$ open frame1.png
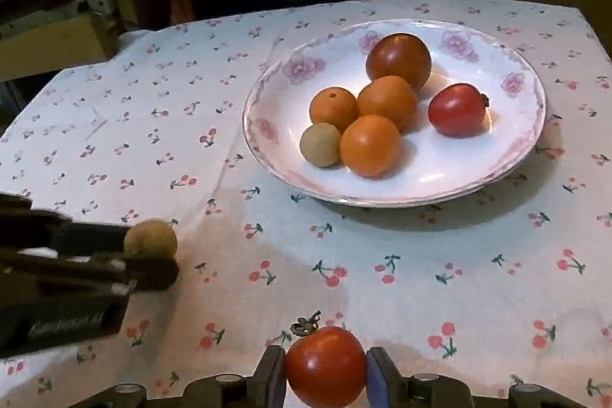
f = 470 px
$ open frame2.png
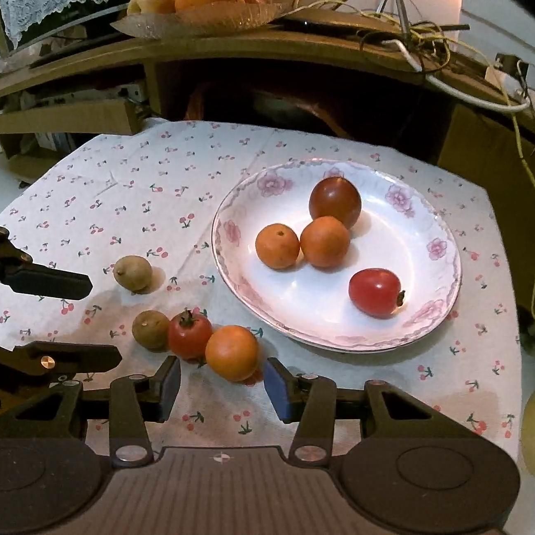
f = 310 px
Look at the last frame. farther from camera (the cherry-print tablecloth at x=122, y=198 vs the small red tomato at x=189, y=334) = the cherry-print tablecloth
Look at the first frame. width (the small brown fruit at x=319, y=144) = 2.3 cm
